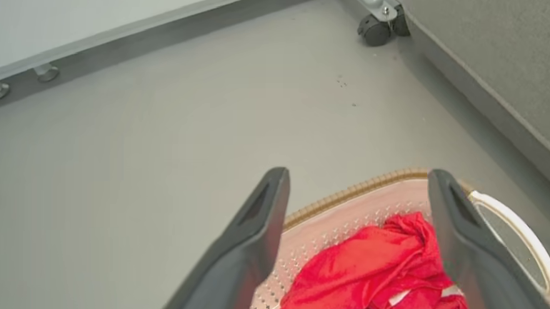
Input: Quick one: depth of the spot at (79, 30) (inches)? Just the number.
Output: 28.0
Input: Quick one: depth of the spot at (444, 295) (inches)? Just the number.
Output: 13.9
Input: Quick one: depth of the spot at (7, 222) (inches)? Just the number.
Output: 24.1
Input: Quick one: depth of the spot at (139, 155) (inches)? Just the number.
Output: 25.7
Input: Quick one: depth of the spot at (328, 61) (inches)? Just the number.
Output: 28.7
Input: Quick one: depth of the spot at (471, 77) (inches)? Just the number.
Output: 19.1
